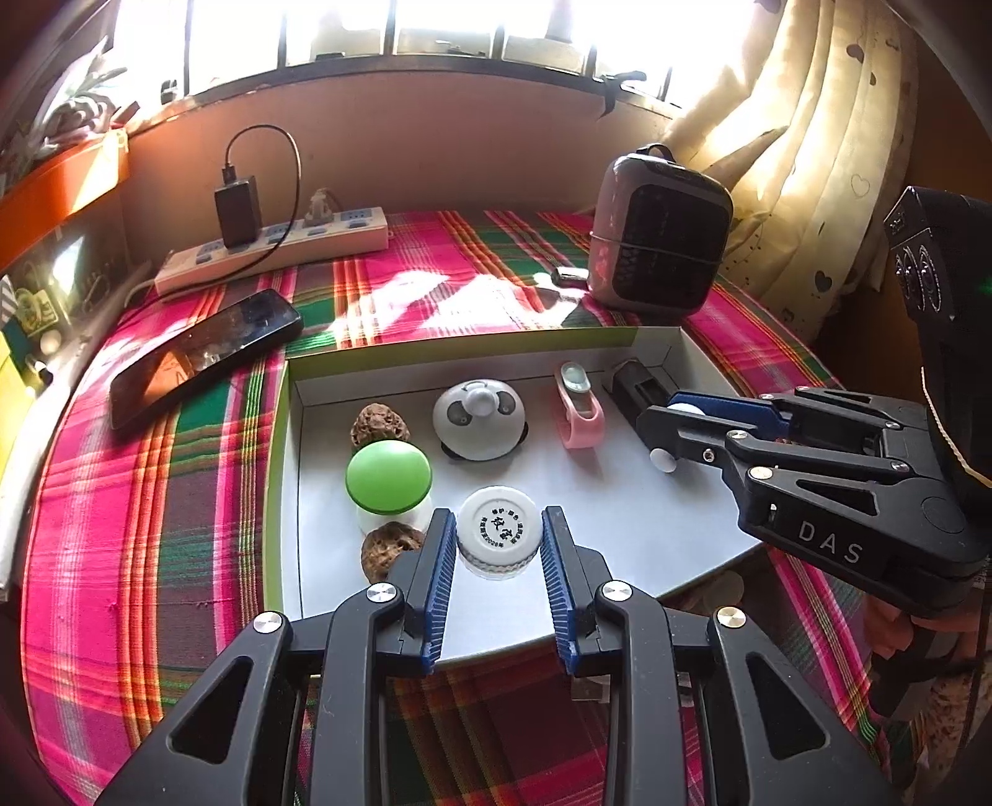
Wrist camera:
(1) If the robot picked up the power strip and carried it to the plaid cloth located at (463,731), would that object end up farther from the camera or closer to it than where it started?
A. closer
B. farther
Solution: A
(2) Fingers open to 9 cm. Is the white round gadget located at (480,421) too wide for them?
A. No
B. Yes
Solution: A
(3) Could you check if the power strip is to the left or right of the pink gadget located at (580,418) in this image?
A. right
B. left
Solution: B
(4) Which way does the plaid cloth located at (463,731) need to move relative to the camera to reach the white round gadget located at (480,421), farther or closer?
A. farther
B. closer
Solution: A
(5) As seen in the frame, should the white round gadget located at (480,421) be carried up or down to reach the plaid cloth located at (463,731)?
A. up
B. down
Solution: B
